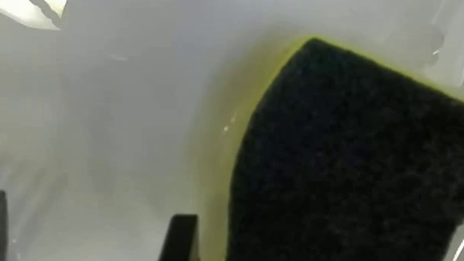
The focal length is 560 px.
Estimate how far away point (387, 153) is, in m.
0.170
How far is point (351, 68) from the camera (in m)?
0.165
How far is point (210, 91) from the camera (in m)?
0.170
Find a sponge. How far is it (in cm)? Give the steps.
Location: (370, 161)
Opposite edges: (237, 158), (442, 256)
Span in pixels = √((442 - 237)² + (256 - 158)²) = 227 px
Actual span ≈ 7.3 cm
Depth = focal length · actual span / span in pixels = 560 · 7.3 / 227 = 18.0 cm
